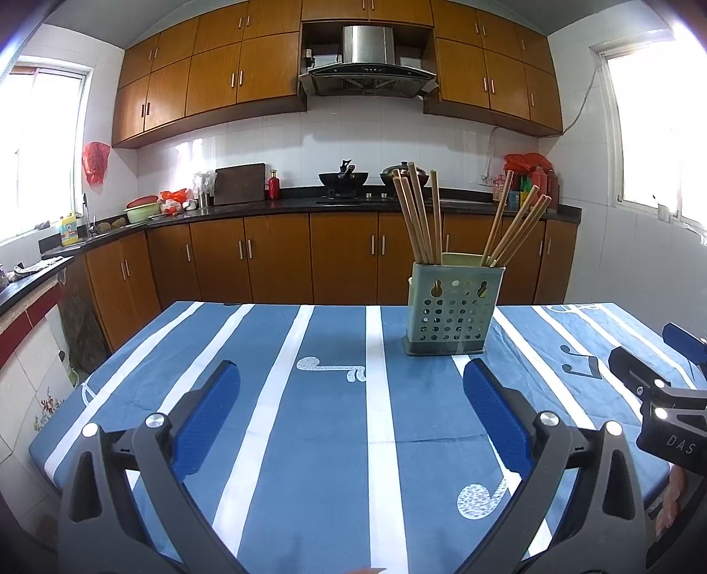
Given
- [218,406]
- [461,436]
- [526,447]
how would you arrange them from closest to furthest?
[526,447] < [218,406] < [461,436]

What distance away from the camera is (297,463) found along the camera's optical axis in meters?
0.219

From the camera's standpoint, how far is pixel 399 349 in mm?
411

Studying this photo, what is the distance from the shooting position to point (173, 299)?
158.9 cm

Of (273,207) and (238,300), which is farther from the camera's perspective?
(238,300)

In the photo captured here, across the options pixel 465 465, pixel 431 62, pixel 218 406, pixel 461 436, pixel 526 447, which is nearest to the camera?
pixel 526 447

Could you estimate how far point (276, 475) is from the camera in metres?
0.204

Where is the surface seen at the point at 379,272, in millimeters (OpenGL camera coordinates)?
(158, 93, -1574)

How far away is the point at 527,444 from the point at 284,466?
9.15 inches

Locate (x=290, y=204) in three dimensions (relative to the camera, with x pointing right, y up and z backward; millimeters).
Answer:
(-372, 505, -1560)

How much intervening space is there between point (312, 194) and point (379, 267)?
2.649 feet

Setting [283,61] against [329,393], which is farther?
[283,61]

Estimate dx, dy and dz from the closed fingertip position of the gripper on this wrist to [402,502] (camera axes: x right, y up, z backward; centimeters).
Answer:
(4.4, -15.1, -4.8)

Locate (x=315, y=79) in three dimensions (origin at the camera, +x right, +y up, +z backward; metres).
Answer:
(-0.235, 1.315, -1.330)

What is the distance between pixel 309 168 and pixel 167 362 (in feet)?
5.968

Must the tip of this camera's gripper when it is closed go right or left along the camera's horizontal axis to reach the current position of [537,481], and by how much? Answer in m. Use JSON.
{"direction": "right", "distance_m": 0.045}

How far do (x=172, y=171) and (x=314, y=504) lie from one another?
8.211ft

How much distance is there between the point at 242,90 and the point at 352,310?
1682 millimetres

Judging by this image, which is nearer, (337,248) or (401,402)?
(401,402)

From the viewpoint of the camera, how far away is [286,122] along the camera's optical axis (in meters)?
1.724

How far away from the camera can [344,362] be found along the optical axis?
1.247 feet

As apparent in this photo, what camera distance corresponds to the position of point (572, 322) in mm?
456

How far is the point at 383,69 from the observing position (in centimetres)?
124.0

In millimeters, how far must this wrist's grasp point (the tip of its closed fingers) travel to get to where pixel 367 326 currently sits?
354

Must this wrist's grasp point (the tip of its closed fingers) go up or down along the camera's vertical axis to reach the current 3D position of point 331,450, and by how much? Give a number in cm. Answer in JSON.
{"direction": "down", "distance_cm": 12.8}

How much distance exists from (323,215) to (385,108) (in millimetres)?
1072

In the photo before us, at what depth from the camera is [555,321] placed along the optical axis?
47.1 cm
